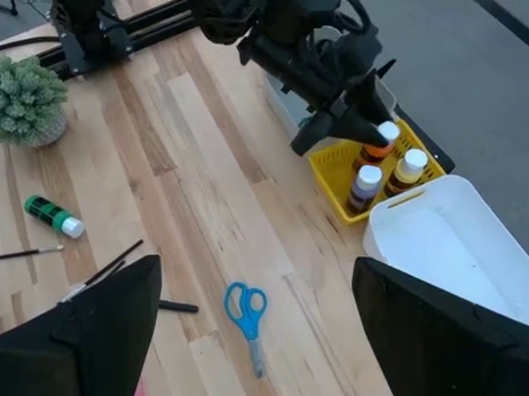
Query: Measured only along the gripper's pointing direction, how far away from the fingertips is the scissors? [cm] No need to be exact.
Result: 31
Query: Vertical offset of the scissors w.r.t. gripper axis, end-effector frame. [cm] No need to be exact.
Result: down: 26
